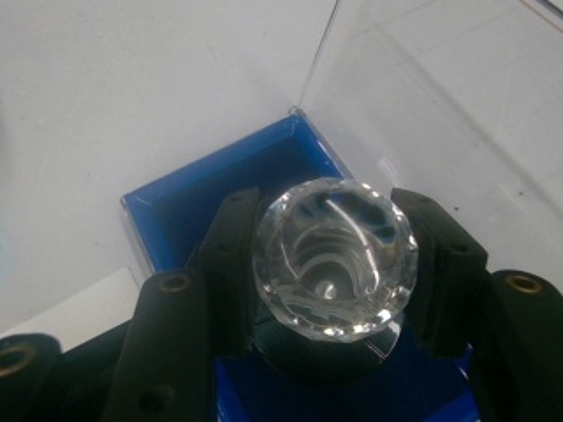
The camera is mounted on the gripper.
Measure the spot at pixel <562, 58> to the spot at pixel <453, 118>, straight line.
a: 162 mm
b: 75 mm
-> b
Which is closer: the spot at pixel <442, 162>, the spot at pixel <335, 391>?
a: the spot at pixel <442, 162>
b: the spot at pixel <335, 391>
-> b
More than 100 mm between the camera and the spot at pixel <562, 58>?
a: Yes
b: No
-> a
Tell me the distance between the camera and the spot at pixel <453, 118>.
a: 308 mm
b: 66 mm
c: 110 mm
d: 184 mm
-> d
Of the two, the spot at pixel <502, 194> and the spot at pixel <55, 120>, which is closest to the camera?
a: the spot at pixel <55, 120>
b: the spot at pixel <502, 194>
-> b
